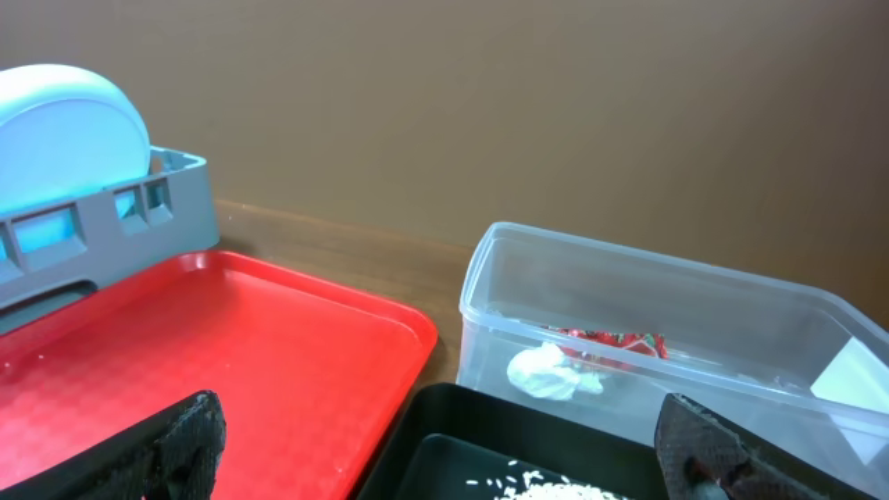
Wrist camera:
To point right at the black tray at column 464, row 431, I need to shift 0.6 inches to the right and 7.2 inches down.
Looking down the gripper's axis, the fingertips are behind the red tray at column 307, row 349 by 9.7 inches.
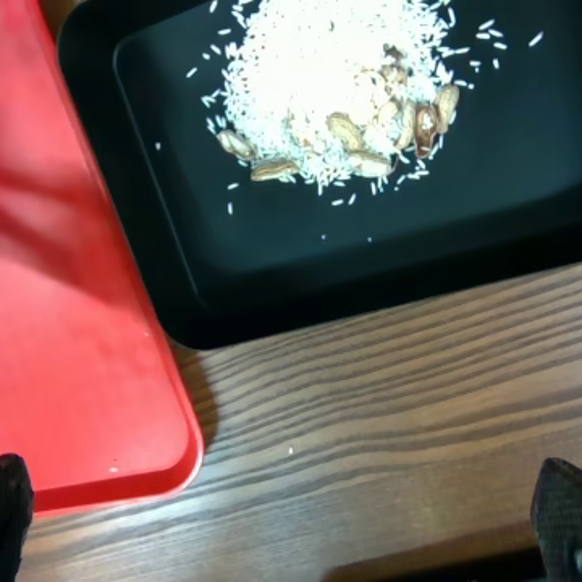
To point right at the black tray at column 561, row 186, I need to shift 5.7 inches to the right and 0.3 inches up.
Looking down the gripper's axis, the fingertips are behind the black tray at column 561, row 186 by 7.8 inches.
